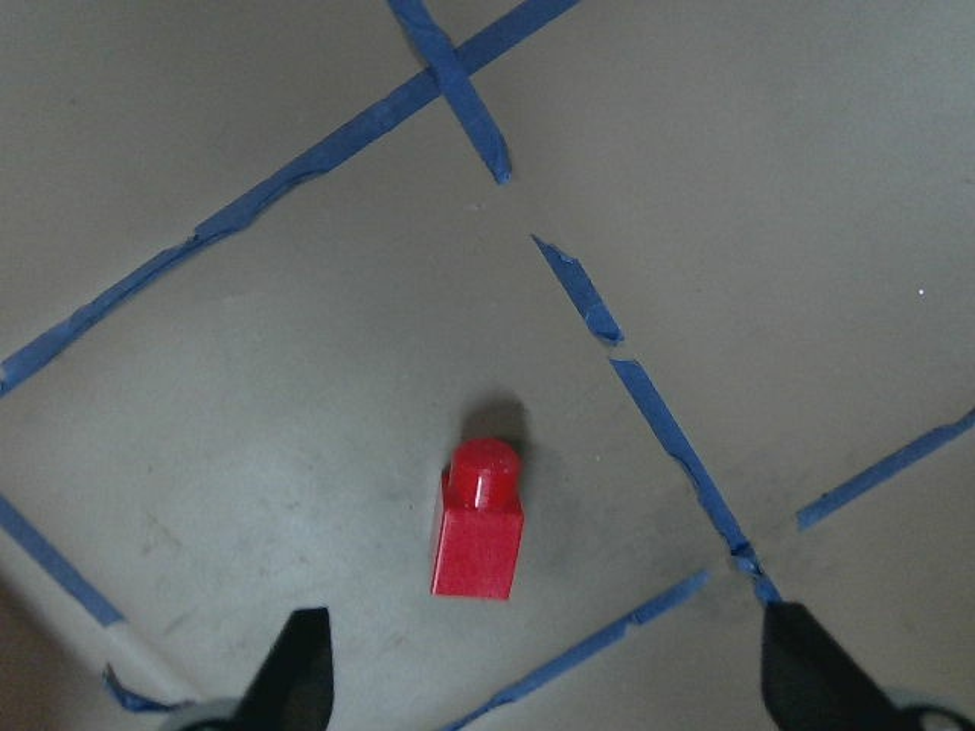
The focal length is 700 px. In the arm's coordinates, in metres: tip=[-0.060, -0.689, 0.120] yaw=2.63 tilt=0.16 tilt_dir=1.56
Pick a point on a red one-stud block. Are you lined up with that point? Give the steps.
Red one-stud block: at (479, 506)
Spot straight below the gripper: (500, 454)
Error right in the image ≈ -0.010 m
Error up in the image ≈ -0.016 m
Image right, in the arm's axes = (cos(yaw), sin(yaw)) = (cos(2.63), sin(2.63)) = (-0.872, 0.490)
Image up, in the arm's axes = (-sin(yaw), cos(yaw)) = (-0.490, -0.872)
Move = error right × image right + error up × image up = -0.010 × (-0.872, 0.490) + (-0.016) × (-0.490, -0.872) = (0.017, 0.009) m
New position = tip + move = (-0.060, -0.689) + (0.017, 0.009) = (-0.043, -0.680) m
Length of the move = √(0.017² + 0.009²) = 0.019 m
Lined up (within 0.02 m)? 0.019 < 0.02, so yes
